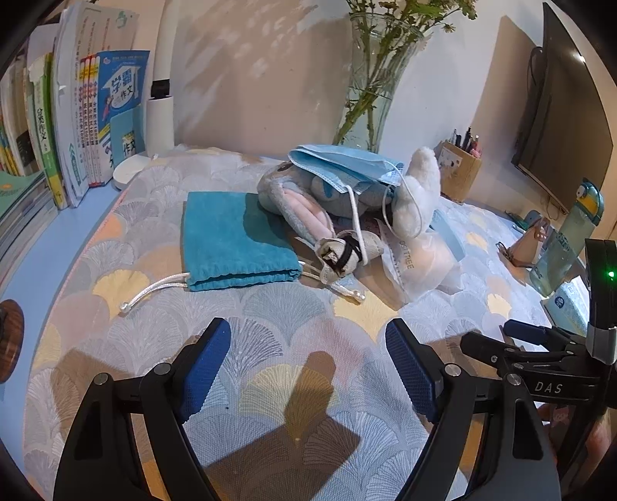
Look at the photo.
Q1. depth from camera for pixel (370,369)
Answer in m.
A1. 0.140 m

Q2. What's the distance between pixel (160,85) and pixel (281,358), in m?
A2. 0.390 m

Q3. Given pixel (281,358) and pixel (280,193), return the one closer to the camera.
A3. pixel (281,358)

Q4. Based on this photo, what's the distance between pixel (417,139) and pixel (370,369), in m?
A4. 0.456 m

Q5. Say which is more distant from the camera: pixel (414,229) or pixel (160,85).
A5. pixel (160,85)

